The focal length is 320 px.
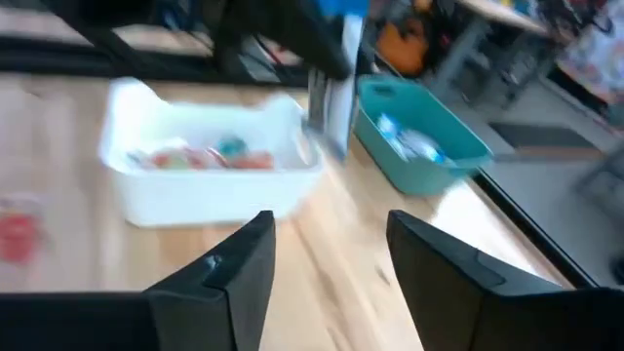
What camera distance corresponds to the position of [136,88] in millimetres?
320

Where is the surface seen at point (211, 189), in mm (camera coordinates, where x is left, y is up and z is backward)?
(86, -14, -277)

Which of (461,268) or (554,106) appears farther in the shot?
(554,106)

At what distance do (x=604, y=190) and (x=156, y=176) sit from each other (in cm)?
355.0

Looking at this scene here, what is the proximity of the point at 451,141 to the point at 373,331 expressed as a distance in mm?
341

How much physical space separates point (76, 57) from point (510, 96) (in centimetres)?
390.2

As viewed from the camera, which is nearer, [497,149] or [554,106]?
[497,149]

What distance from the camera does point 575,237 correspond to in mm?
2028

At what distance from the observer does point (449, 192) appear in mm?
496

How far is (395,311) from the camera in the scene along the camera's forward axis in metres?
0.32

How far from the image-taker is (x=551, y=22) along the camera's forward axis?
2.92m

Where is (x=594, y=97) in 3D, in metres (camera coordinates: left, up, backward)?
(-3.368, 0.898, -3.723)

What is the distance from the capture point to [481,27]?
104.97 inches

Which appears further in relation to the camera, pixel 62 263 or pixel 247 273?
pixel 62 263

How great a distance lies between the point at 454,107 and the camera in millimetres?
2956

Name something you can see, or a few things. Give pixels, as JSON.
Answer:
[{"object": "white bin", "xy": [211, 167]}]

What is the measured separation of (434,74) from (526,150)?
3.501 feet

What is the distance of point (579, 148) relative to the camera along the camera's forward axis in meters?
3.16
